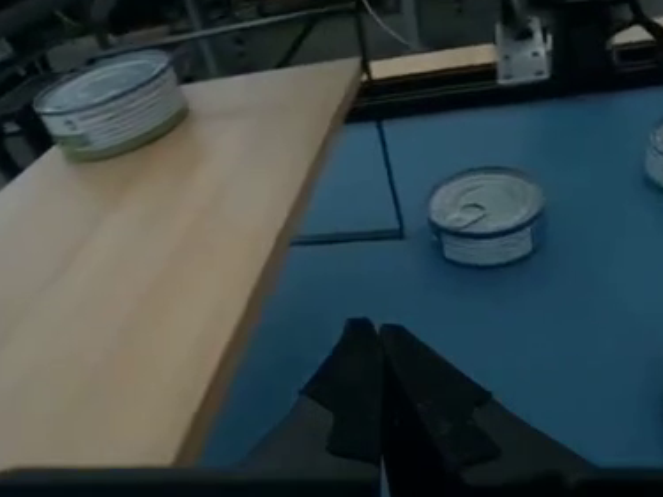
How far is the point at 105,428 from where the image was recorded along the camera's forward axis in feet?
0.550

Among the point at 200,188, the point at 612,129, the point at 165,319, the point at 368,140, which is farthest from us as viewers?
the point at 368,140

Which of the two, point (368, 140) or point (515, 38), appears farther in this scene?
point (515, 38)

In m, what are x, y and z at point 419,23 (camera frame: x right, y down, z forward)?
(0.491, -1.247, 3.180)

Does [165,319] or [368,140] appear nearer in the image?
[165,319]

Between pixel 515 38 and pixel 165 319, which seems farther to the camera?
pixel 515 38

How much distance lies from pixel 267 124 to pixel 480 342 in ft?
0.593

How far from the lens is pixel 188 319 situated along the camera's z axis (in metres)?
0.201

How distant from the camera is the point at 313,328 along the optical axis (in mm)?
394

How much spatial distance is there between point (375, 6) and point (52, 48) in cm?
193.6

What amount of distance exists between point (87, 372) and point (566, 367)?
0.825 ft

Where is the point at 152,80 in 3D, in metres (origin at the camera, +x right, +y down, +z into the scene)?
(-0.104, -0.098, 0.334)

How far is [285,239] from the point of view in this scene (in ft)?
0.779

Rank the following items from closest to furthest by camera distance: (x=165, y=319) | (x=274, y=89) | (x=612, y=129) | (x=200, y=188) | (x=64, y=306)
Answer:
(x=165, y=319) < (x=64, y=306) < (x=200, y=188) < (x=274, y=89) < (x=612, y=129)

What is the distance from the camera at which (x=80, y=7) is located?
3409mm

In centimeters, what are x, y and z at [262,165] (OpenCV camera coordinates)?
(-3.4, -4.1, 28.3)

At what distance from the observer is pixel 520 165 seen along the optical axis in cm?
49.1

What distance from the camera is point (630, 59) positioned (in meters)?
0.565

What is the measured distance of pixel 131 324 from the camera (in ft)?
0.673

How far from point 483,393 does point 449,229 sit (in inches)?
12.88

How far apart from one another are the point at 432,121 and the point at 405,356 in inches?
20.99

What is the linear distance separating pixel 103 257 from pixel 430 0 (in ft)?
11.850

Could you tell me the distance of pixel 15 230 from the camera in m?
0.289
